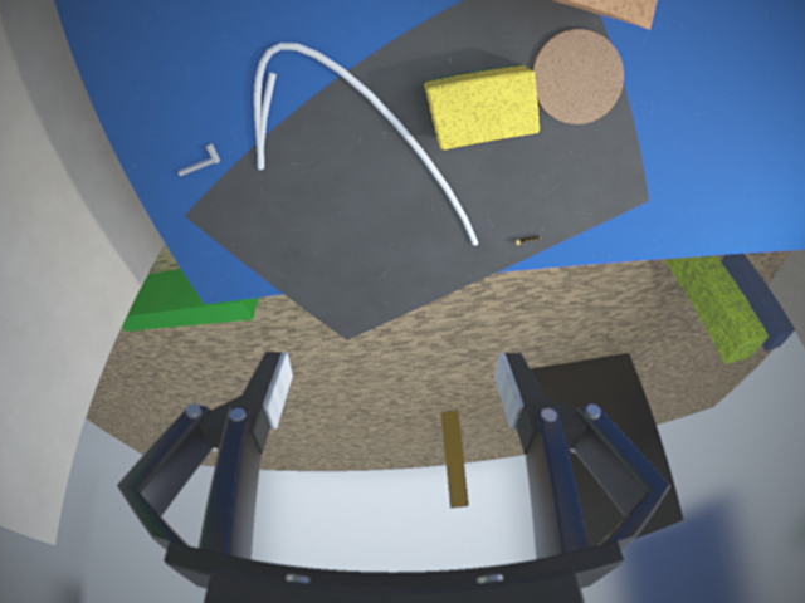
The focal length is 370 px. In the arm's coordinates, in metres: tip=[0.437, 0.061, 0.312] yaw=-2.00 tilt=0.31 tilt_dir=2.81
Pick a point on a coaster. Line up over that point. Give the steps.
Coaster: at (577, 76)
Where the gripper would land: (386, 102)
Error right in the picture ≈ 0.184 m
Error up in the picture ≈ 0.048 m
Picture right, in the arm's axes = (cos(yaw), sin(yaw)) = (cos(-2.00), sin(-2.00)) = (-0.416, -0.909)
Picture up, in the arm's axes = (-sin(yaw), cos(yaw)) = (0.909, -0.416)
Move = error right × picture right + error up × picture up = 0.184 × (-0.416, -0.909) + 0.048 × (0.909, -0.416) = (-0.033, -0.187) m
Target = tip + move = (0.437, 0.061) + (-0.033, -0.187) = (0.404, -0.126) m
Length of the move = √((-0.033)² + (-0.187)²) = 0.190 m
Lined up before moving (within 0.02 m)? 0.190 ≥ 0.02, so no
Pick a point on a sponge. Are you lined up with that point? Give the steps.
Sponge: at (483, 106)
Where the gripper would land: (386, 102)
Error right in the picture ≈ 0.085 m
Error up in the picture ≈ 0.010 m
Picture right, in the arm's axes = (cos(yaw), sin(yaw)) = (cos(-2.00), sin(-2.00)) = (-0.416, -0.909)
Picture up, in the arm's axes = (-sin(yaw), cos(yaw)) = (0.909, -0.416)
Move = error right × picture right + error up × picture up = 0.085 × (-0.416, -0.909) + 0.010 × (0.909, -0.416) = (-0.026, -0.081) m
Target = tip + move = (0.437, 0.061) + (-0.026, -0.081) = (0.411, -0.020) m
Length of the move = √((-0.026)² + (-0.081)²) = 0.085 m
Lined up (within 0.02 m)? 0.085 ≥ 0.02, so no
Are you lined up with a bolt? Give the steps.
Bolt: at (526, 239)
Where the gripper would land: (386, 102)
Error right in the picture ≈ 0.173 m
Error up in the picture ≈ -0.163 m
Picture right, in the arm's axes = (cos(yaw), sin(yaw)) = (cos(-2.00), sin(-2.00)) = (-0.416, -0.909)
Picture up, in the arm's axes = (-sin(yaw), cos(yaw)) = (0.909, -0.416)
Move = error right × picture right + error up × picture up = 0.173 × (-0.416, -0.909) + (-0.163) × (0.909, -0.416) = (-0.220, -0.089) m
Target = tip + move = (0.437, 0.061) + (-0.220, -0.089) = (0.217, -0.028) m
Length of the move = √((-0.220)² + (-0.089)²) = 0.237 m
Lined up (within 0.02 m)? 0.237 ≥ 0.02, so no
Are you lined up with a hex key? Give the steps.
Hex key: at (201, 163)
Where the gripper would land: (386, 102)
Error right in the picture ≈ -0.199 m
Error up in the picture ≈ -0.047 m
Picture right, in the arm's axes = (cos(yaw), sin(yaw)) = (cos(-2.00), sin(-2.00)) = (-0.416, -0.909)
Picture up, in the arm's axes = (-sin(yaw), cos(yaw)) = (0.909, -0.416)
Move = error right × picture right + error up × picture up = -0.199 × (-0.416, -0.909) + (-0.047) × (0.909, -0.416) = (0.040, 0.200) m
Target = tip + move = (0.437, 0.061) + (0.040, 0.200) = (0.477, 0.261) m
Length of the move = √(0.040² + 0.200²) = 0.204 m
Lined up (within 0.02 m)? 0.204 ≥ 0.02, so no
